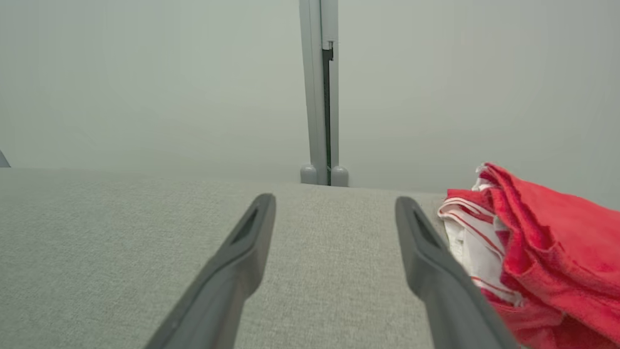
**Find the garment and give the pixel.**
585,272

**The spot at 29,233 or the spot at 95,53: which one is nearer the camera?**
the spot at 29,233

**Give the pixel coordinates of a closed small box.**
can't see any closed small box

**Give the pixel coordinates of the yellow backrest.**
no yellow backrest in this image

